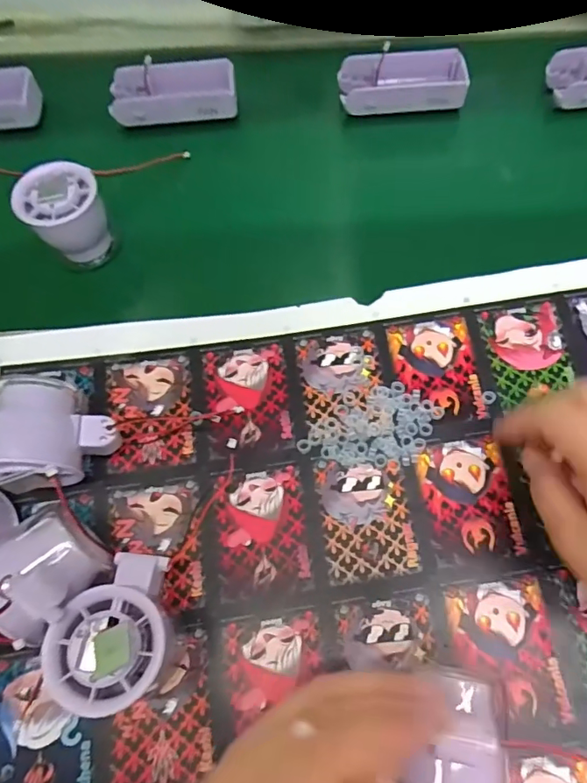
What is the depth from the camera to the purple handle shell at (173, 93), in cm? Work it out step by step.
Edges: (110, 93), (235, 83)
True size across the line of sight: about 11.2 cm
Size in pixels = sqrt((235 - 110)^2 + (93 - 83)^2) = 125 px
Focal length: about 510 px
Depth = focal length * true size / size in pixels = 510 * 11.2 / 125 = 45.7 cm
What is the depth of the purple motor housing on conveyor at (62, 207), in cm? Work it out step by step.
Edges: (69, 161), (69, 261)
True size across the line of sight: about 7.9 cm
Size in pixels = 261 - 161 = 100 px
Depth = focal length * true size / size in pixels = 510 * 7.9 / 100 = 40.3 cm
